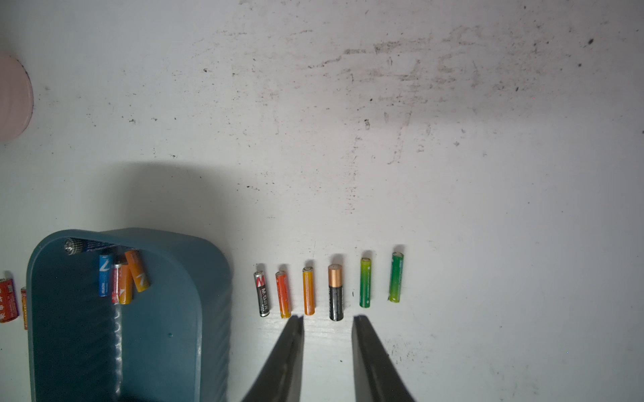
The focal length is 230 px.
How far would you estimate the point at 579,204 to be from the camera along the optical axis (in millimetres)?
193

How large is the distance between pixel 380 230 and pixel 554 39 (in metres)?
0.205

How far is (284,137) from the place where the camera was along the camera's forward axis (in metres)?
0.219

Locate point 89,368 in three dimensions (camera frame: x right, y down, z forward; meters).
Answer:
(-0.248, 0.167, 0.240)

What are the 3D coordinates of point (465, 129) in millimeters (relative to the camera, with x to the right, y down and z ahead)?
(127, -58, 199)

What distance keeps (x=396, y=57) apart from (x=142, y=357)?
1.317 feet

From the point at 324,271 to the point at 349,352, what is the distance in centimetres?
8.2

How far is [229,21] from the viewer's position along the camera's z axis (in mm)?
217

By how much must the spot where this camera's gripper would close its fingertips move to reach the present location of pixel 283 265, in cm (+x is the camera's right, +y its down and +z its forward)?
(-3.9, 1.1, 13.4)

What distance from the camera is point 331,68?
0.686 ft

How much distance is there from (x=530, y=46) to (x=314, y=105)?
187 millimetres

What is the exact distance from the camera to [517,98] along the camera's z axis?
192 mm

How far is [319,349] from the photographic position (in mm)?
233

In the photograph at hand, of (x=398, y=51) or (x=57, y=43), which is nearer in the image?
(x=398, y=51)

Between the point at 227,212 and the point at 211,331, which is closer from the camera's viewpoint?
the point at 211,331

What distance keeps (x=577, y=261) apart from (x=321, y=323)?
23.5cm

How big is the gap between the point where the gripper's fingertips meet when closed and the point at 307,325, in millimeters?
154

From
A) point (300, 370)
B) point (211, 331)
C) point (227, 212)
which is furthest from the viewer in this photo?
point (227, 212)

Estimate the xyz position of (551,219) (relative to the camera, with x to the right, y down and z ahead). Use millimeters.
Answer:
(201, 16, 196)

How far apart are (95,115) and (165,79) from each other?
9.0 centimetres

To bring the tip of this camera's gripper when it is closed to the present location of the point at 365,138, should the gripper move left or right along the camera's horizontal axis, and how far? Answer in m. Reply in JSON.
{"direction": "right", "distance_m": 0.040}

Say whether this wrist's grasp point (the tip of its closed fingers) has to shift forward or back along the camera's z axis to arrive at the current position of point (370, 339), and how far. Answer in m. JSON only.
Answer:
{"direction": "back", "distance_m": 0.018}

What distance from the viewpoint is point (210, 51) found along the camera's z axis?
0.222 m

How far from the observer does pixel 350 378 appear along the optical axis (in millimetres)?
232

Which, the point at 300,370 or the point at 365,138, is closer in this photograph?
the point at 300,370

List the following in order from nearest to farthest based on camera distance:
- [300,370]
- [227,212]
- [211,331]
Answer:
[300,370] < [211,331] < [227,212]

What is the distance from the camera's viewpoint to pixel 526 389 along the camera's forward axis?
21.2 cm
